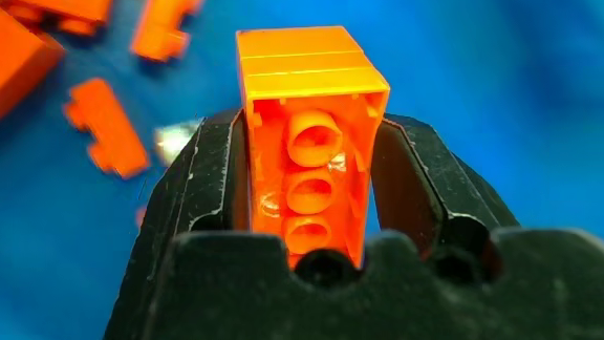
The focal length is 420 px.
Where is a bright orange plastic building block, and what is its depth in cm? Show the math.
Pixel: (95, 111)
Endpoints: (78, 85), (131, 177)
Size in the image = sqrt((131 - 78)^2 + (177 - 85)^2) = 106 px
True size ≈ 3.5 cm
Depth = focal length * true size / size in the image = 420 * 3.5 / 106 = 13.9 cm
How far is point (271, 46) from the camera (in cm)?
12.8
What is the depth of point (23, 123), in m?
0.137
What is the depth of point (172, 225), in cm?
6.3
